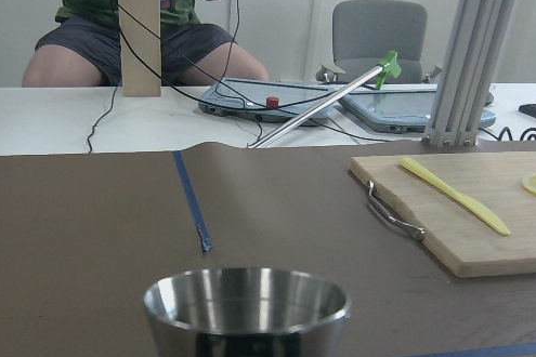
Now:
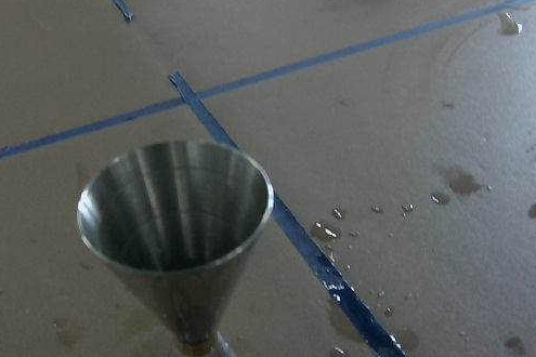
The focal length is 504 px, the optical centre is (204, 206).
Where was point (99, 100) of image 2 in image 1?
[153, 354]
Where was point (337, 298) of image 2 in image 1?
out of view
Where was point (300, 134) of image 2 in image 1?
out of view
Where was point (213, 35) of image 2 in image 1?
hidden
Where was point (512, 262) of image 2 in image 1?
out of view
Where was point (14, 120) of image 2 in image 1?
out of view
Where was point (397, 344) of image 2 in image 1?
out of view
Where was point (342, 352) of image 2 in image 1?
out of view
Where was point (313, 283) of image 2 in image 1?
out of view
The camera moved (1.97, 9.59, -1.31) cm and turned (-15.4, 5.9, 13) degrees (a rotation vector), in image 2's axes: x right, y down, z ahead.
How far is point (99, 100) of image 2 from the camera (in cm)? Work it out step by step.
Same point in image 1: (153, 354)
Lens distortion: small
Without the rotation = (153, 354) rotated by (15.4, -5.9, -13) degrees = (122, 230)
Disparity in y = 230 - 100 = 130 px
Pixels from centre = 230 - 206 = 24 px
Depth = (focal length * move down - pixels from centre * move ahead) / disparity = (504 * 9.59 - 24 * (-1.31)) / 130 = (4833.36 - (-31.44)) / 130 = 4864.8 / 130 = 37.4 cm
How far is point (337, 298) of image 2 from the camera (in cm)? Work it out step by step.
Same point in image 1: out of view, so can't triangulate
Depth ~ 23.4 cm
